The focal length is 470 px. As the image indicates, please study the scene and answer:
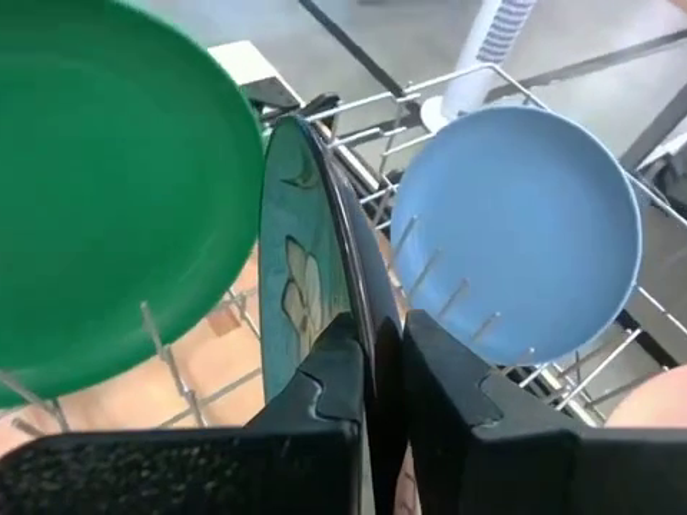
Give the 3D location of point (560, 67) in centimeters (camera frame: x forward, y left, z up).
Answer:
(231.8, -110.4, 96.5)

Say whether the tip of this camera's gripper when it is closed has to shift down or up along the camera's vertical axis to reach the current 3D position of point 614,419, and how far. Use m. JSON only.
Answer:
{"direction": "down", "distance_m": 0.100}

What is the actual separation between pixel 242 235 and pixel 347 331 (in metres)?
0.21

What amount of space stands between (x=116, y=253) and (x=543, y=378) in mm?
352

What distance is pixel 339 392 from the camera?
6.8cm

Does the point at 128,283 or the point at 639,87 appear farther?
the point at 639,87

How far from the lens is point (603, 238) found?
1.069ft

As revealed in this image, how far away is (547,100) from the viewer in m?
2.14

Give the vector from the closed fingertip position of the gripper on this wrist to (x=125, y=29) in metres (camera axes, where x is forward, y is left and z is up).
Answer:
(0.109, 0.116, 0.125)

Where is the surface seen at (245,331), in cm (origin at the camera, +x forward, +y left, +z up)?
(42.8, 9.0, -6.7)

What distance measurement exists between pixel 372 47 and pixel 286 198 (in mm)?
2256

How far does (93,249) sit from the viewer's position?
0.873ft

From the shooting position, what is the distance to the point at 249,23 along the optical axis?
216.5cm

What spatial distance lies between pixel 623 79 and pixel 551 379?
2.52 meters

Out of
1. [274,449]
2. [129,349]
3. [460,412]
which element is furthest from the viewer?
[129,349]

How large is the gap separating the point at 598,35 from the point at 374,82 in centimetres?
149.2

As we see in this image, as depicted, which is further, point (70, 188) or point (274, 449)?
point (70, 188)

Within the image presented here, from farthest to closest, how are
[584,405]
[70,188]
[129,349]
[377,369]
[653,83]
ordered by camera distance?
[653,83] > [584,405] > [129,349] > [70,188] > [377,369]

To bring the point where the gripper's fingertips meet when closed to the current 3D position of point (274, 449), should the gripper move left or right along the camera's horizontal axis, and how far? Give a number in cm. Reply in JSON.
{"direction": "left", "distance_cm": 1.8}

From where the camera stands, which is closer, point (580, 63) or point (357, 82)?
point (357, 82)

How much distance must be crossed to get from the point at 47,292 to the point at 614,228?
0.36 m

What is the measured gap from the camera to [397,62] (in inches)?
84.21

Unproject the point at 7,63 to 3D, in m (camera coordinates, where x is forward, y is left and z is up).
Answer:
(0.210, 0.151, 0.087)

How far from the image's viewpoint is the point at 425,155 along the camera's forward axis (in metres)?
0.40

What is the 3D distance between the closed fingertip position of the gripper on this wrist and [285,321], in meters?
0.06

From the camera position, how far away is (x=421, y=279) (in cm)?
42.0

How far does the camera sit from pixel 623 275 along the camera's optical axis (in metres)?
0.31
